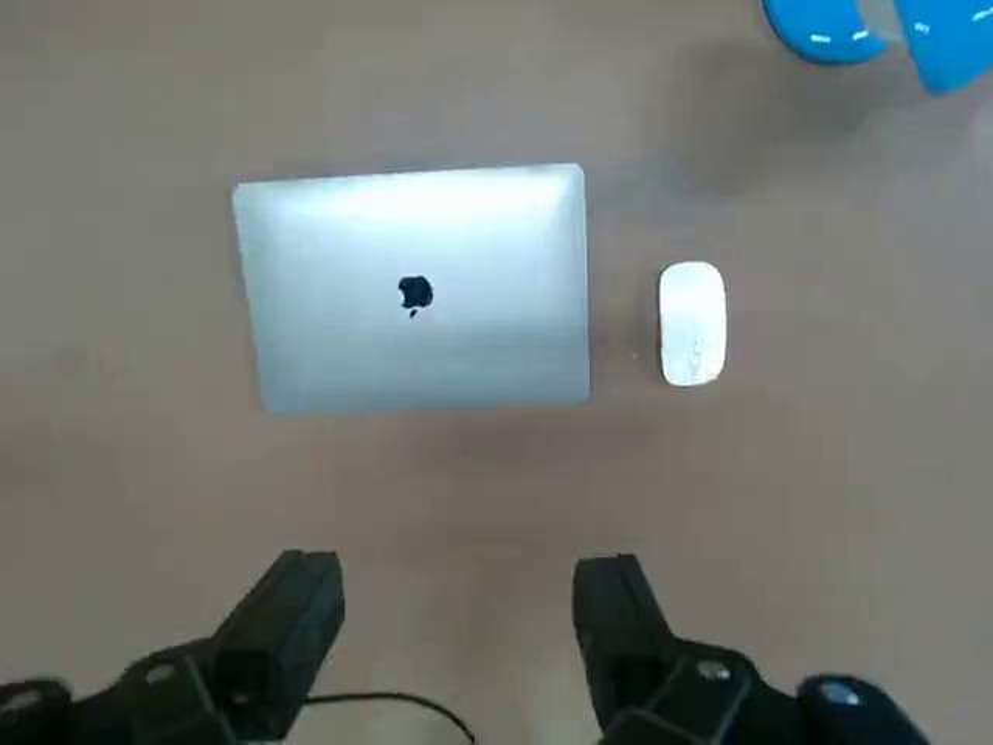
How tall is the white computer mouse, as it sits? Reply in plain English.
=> The white computer mouse stands 0.6 in high.
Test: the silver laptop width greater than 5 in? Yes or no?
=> yes
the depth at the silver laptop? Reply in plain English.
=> From the lens, the silver laptop is about 21.2 in away.
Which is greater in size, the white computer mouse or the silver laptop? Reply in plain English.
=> The bigger of the two, the white computer mouse or the silver laptop, is the silver laptop.
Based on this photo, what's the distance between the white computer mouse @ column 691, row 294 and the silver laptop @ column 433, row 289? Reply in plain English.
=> In the real scene, the white computer mouse @ column 691, row 294 and the silver laptop @ column 433, row 289 are separated by 9.0 in, point to point.
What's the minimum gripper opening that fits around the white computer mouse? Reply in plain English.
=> From the image, the width of the white computer mouse is estimated at 2.4 in.
